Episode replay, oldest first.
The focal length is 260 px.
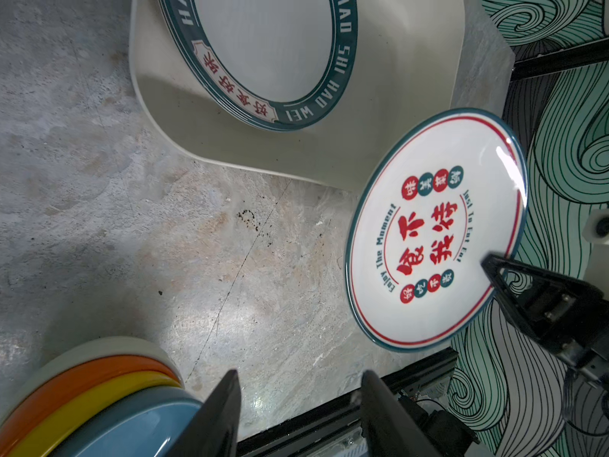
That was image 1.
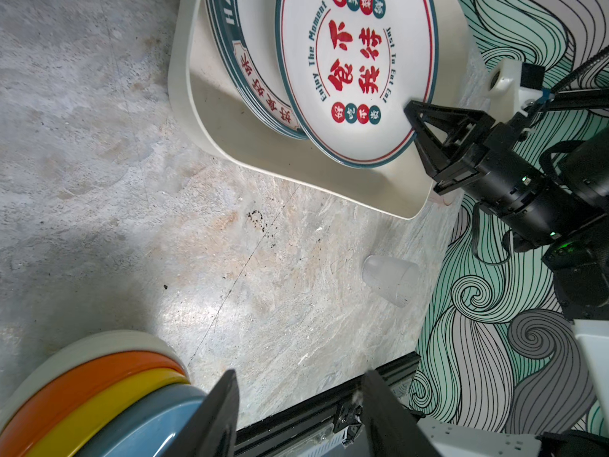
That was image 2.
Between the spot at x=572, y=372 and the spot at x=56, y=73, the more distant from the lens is the spot at x=572, y=372.
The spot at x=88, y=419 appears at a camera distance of 13.2 cm.
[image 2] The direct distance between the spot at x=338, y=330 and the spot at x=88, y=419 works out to 38.3 cm.
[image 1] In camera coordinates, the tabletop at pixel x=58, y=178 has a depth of 19.3 cm.
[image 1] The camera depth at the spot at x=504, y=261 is 25.4 cm.
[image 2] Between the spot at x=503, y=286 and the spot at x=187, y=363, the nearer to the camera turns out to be the spot at x=187, y=363.
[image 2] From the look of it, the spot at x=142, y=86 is 19.9 cm from the camera.
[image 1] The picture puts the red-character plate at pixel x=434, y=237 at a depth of 23.6 cm.
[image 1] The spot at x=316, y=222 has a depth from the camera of 35.1 cm.
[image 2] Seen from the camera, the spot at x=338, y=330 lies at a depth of 46.2 cm.
